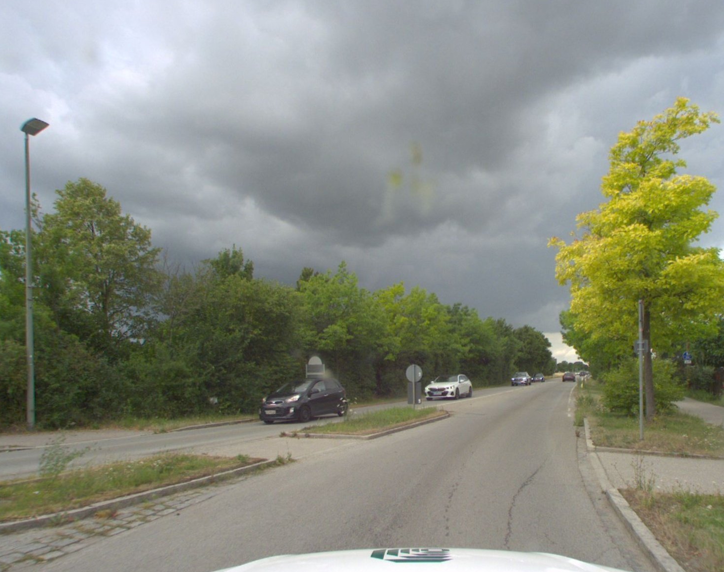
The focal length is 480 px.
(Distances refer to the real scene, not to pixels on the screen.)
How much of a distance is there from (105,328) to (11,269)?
5070mm

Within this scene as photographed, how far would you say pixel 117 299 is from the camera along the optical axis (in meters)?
22.8

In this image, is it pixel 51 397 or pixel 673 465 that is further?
pixel 51 397

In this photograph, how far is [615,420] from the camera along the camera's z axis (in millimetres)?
11476

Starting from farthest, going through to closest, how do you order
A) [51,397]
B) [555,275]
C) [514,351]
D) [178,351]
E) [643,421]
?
1. [514,351]
2. [178,351]
3. [51,397]
4. [555,275]
5. [643,421]

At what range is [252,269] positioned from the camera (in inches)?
1023

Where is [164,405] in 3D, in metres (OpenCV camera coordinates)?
(-6.52, 3.97, 16.18)

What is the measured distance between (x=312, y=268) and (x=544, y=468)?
26320mm

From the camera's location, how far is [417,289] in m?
34.3

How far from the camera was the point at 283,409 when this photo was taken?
50.4ft

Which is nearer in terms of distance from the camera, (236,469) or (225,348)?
(236,469)

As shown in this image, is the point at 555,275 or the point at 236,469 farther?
the point at 555,275

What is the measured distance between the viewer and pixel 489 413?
16115 mm

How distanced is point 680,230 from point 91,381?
53.5 feet

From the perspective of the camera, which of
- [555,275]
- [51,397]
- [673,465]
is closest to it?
[673,465]

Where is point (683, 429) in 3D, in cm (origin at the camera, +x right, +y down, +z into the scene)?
(717, 310, 979)

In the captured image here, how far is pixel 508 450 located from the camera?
26.8 feet

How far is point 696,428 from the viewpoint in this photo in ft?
34.7

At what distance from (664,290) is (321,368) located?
16990 mm

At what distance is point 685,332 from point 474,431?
11926 mm

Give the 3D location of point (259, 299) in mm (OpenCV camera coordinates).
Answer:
(-4210, 625, 20799)

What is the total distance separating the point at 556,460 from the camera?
7102 millimetres

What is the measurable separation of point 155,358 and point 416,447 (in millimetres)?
12243
